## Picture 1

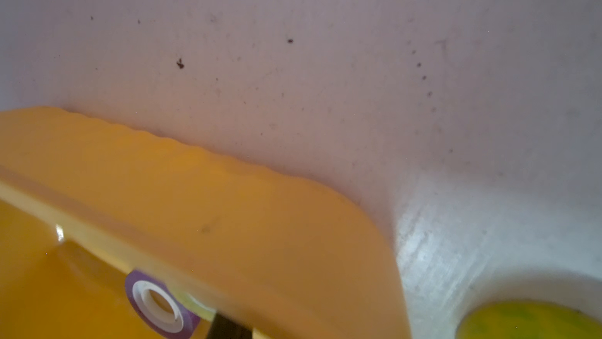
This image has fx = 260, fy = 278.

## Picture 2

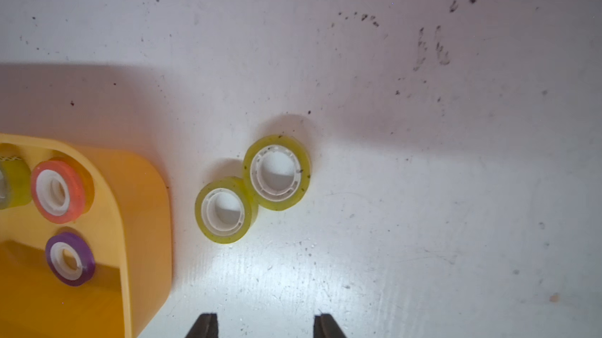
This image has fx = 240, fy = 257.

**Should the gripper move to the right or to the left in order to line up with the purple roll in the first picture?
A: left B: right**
A

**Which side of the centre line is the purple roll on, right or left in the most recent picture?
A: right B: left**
B

